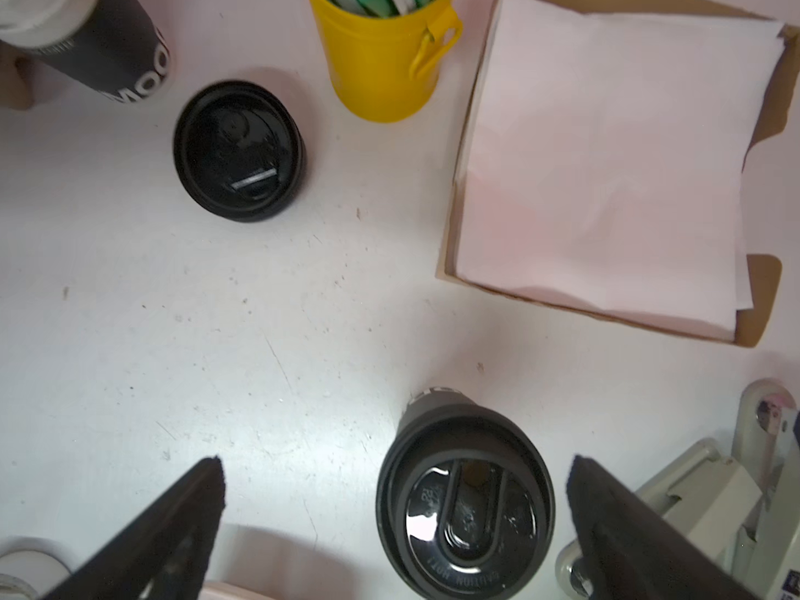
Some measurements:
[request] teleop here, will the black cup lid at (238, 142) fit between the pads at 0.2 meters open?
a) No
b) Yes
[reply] b
